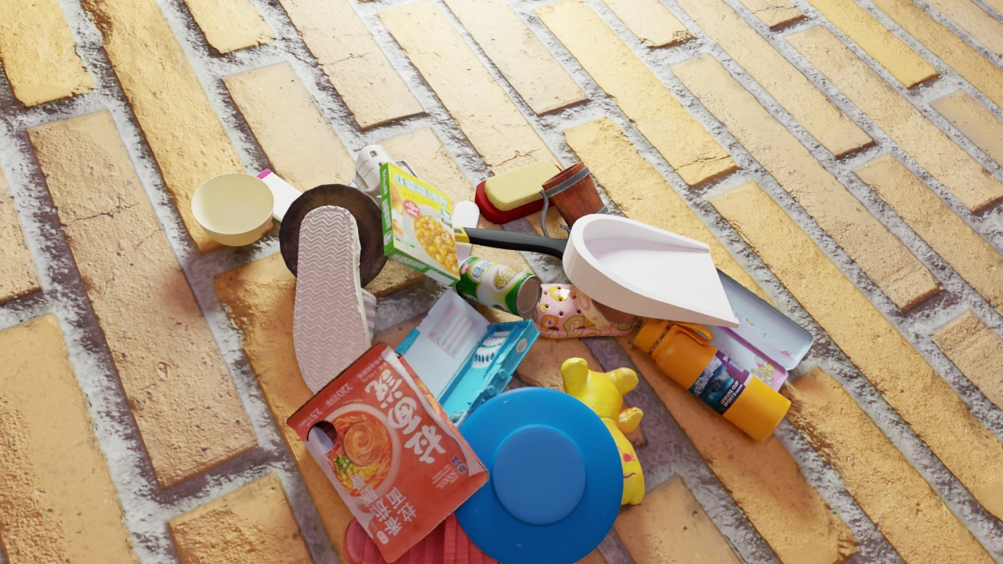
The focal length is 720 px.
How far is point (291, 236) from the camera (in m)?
1.04
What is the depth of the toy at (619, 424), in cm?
98.3
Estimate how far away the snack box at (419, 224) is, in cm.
107.5
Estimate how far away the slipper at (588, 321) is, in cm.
110.7
